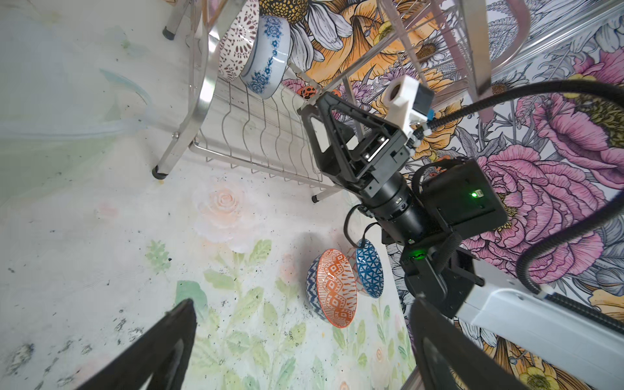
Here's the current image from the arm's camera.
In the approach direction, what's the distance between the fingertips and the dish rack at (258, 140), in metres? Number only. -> 0.362
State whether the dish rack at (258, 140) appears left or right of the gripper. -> left
